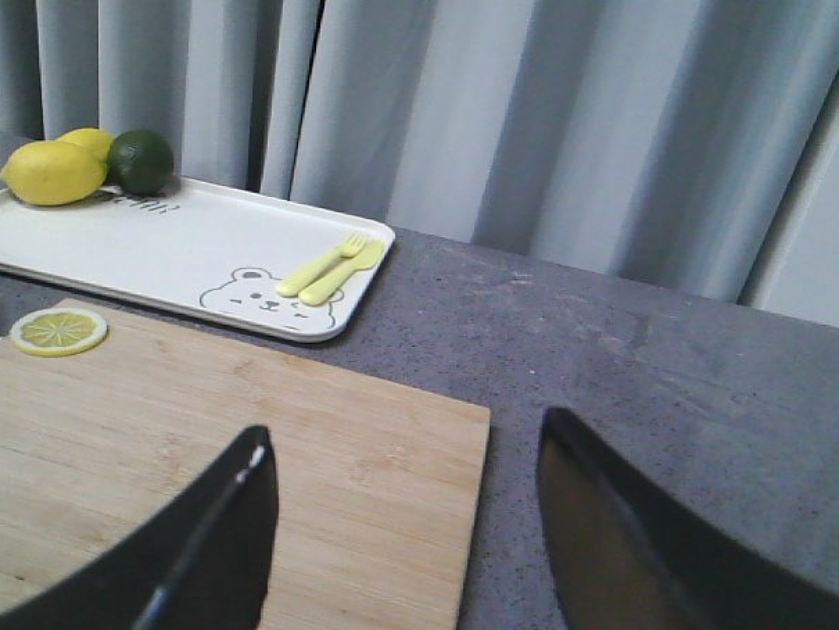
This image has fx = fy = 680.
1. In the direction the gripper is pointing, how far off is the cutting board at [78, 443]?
0.227 m
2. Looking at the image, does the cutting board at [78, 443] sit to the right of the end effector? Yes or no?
no
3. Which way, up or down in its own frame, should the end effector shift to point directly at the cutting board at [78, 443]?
down
